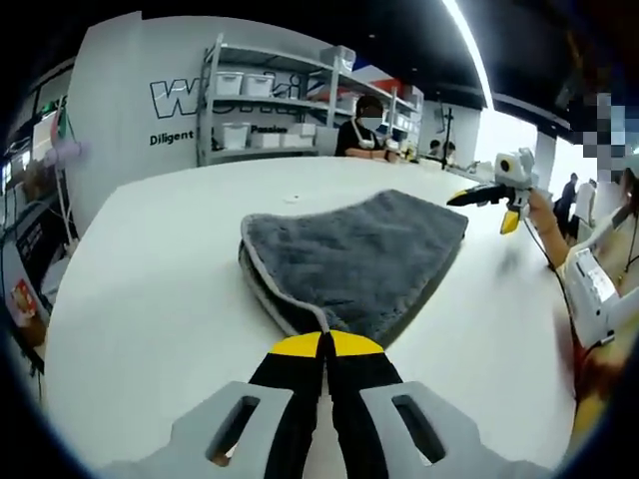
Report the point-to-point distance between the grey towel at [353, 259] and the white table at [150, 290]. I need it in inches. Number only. 8.6
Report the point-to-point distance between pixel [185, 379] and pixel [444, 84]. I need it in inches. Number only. 226.4
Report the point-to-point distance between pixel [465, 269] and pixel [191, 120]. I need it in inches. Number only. 103.8
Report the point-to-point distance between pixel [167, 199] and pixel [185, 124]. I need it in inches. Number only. 83.3
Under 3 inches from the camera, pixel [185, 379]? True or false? False.
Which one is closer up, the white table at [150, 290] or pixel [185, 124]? white table at [150, 290]
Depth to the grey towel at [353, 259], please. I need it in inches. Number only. 8.2
